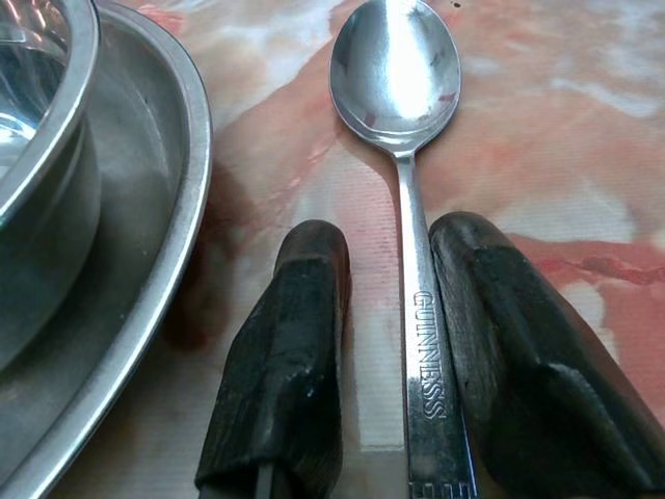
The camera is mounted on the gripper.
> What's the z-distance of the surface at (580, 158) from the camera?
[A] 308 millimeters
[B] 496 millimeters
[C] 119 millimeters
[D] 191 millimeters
[C] 119 millimeters
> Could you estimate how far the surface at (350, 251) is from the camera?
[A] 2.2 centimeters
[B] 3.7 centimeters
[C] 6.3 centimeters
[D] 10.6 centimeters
[D] 10.6 centimeters
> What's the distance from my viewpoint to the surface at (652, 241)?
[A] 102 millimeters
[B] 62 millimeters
[A] 102 millimeters
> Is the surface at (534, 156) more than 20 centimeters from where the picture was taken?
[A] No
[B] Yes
[A] No
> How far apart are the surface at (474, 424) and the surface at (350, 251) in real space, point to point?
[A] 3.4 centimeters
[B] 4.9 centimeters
[B] 4.9 centimeters
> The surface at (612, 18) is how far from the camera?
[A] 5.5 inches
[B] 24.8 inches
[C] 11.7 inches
[A] 5.5 inches
